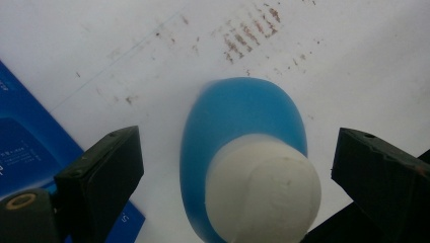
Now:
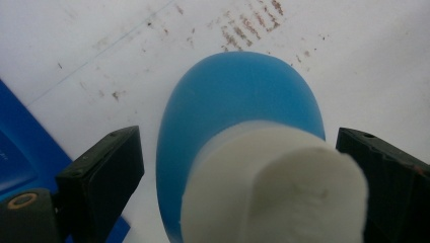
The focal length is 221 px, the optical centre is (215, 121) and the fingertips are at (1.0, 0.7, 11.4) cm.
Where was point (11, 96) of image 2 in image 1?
[36, 103]
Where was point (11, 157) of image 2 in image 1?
[43, 158]
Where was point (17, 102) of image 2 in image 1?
[41, 108]
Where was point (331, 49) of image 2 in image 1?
[325, 52]
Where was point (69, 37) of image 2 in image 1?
[85, 49]
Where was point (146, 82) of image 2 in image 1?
[156, 87]
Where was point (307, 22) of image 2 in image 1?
[303, 28]
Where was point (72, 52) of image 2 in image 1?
[89, 61]
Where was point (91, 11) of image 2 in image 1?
[105, 24]
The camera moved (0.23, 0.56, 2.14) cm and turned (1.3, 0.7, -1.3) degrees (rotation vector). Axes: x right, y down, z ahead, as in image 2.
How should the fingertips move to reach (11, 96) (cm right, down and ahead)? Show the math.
Match in image 1: (36, 103)
Lens distortion: small
Without the rotation = (36, 103) rotated by (-1.3, -0.7, 1.3) degrees = (32, 104)
Shift in x = 32 - 11 = 21 px
Pixels from centre = 32 - 215 = -183 px
Depth = (focal length * move right - pixels from centre * move ahead) / shift = (221 * 0.23 - (-183) * 2.14) / 21 = (50.83 - (-391.62)) / 21 = 442.45 / 21 = 21.1 cm
Right of the camera ≈ -19.7 cm
Down from the camera ≈ -2.4 cm
Offset = (right, down, depth) - fingertips = (-19.7, -2.4, 21.1) - (1.0, 0.7, 11.4) = (-20.7, -3.1, 9.7) cm
Would closing now pinch that exact spot? no
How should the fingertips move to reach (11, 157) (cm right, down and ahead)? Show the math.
Match in image 1: (43, 158)
Lens distortion: small
Without the rotation = (43, 158) rotated by (-1.3, -0.7, 1.3) degrees = (37, 160)
Shift in x = 37 - 11 = 26 px
Pixels from centre = 37 - 215 = -178 px
Depth = (focal length * move right - pixels from centre * move ahead) / shift = (221 * 0.23 - (-178) * 2.14) / 26 = (50.83 - (-380.92)) / 26 = 431.75 / 26 = 16.6 cm
Right of the camera ≈ -15.5 cm
Down from the camera ≈ 2.7 cm
Offset = (right, down, depth) - fingertips = (-15.5, 2.7, 16.6) - (1.0, 0.7, 11.4) = (-16.5, 2.0, 5.2) cm
Would closing now pinch that exact spot? no
